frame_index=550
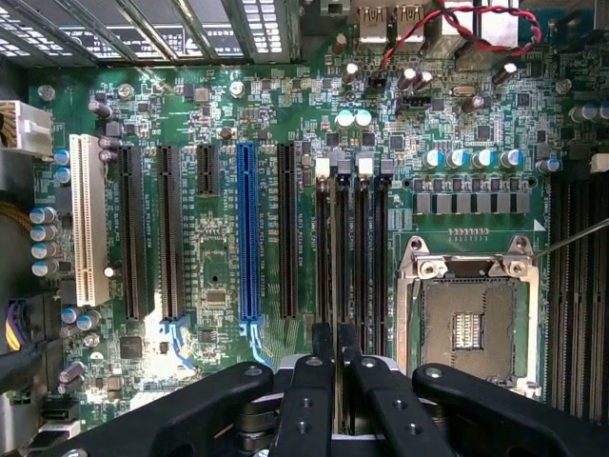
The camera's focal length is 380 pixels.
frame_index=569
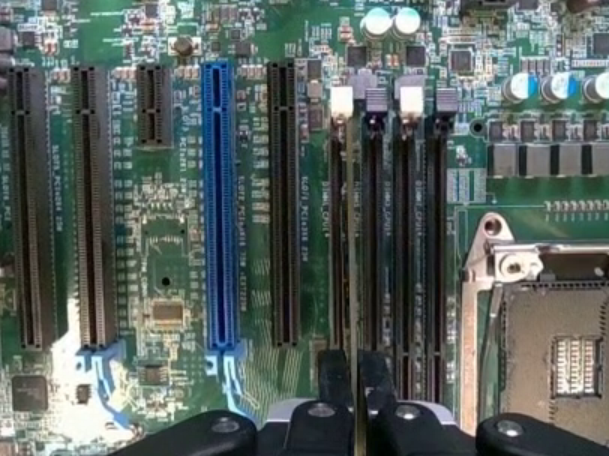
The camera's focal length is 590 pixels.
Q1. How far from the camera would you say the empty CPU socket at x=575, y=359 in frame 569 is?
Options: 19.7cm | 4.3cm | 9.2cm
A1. 19.7cm

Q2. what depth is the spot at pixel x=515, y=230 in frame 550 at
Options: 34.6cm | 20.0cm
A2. 20.0cm

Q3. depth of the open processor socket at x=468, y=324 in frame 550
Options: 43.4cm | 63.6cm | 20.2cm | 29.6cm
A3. 20.2cm

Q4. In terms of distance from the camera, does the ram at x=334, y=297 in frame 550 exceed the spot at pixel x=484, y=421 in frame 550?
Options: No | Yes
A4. Yes

